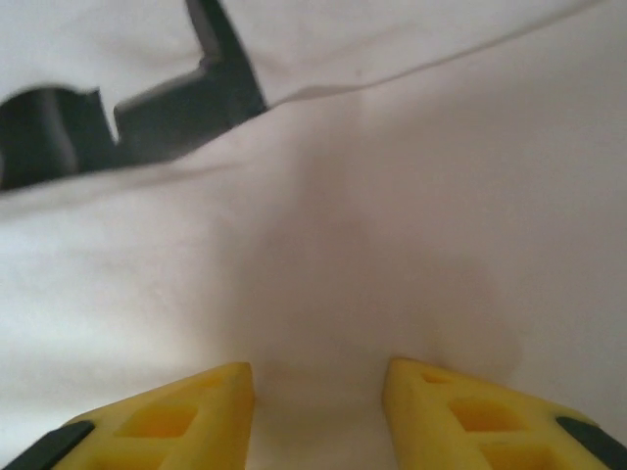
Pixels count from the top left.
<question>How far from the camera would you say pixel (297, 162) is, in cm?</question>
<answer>The camera is 10.0 cm from pixel (297, 162).</answer>
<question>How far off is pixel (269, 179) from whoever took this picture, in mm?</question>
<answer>I'd say 102 mm.</answer>
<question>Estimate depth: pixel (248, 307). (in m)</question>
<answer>0.101 m or so.</answer>
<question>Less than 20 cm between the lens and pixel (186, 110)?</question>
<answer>yes</answer>
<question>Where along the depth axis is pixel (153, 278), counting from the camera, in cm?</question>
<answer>I'd say 10.7 cm.</answer>
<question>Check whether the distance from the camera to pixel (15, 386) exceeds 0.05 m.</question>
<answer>yes</answer>
